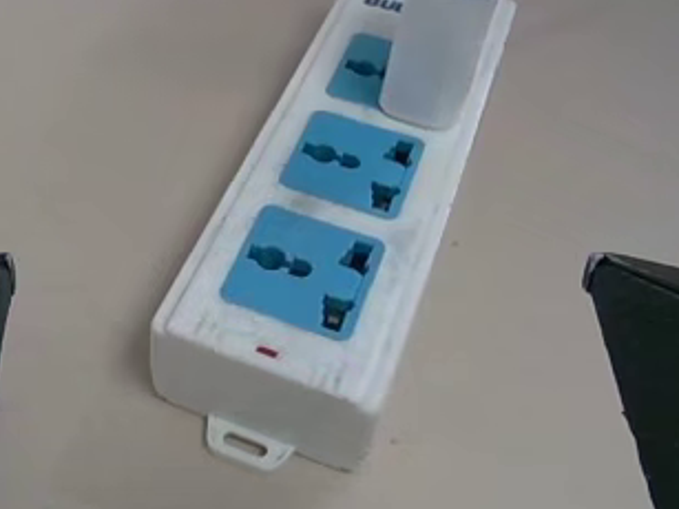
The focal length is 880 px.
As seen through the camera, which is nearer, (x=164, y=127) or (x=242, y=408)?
(x=242, y=408)

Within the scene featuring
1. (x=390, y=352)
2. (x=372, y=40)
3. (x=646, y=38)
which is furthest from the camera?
(x=646, y=38)

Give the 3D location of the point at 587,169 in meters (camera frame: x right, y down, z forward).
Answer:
(0.079, -0.028, 0.295)

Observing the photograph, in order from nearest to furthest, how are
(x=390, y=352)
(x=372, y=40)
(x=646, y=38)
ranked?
(x=390, y=352) → (x=372, y=40) → (x=646, y=38)

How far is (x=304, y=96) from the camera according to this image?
10.06 inches

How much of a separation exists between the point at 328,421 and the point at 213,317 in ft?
0.118

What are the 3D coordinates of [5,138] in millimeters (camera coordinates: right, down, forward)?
(-107, -37, 269)

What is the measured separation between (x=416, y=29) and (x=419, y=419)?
10.1 centimetres

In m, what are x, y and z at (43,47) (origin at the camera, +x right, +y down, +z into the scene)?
(-0.106, -0.074, 0.299)

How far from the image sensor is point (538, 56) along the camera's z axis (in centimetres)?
32.9

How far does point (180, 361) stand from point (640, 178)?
168 mm

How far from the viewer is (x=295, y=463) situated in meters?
0.218

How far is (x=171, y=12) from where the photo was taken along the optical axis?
0.319m

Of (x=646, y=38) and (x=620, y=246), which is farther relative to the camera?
(x=646, y=38)

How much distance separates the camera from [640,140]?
30.6cm

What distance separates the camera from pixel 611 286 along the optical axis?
103 mm

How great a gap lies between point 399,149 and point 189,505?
111 millimetres

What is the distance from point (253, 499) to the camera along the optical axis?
210 millimetres

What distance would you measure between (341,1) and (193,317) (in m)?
0.131

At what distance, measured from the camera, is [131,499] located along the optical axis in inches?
8.07

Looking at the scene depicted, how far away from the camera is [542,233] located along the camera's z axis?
275mm

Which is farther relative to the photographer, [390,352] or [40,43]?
[40,43]

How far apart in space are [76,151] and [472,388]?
139 millimetres
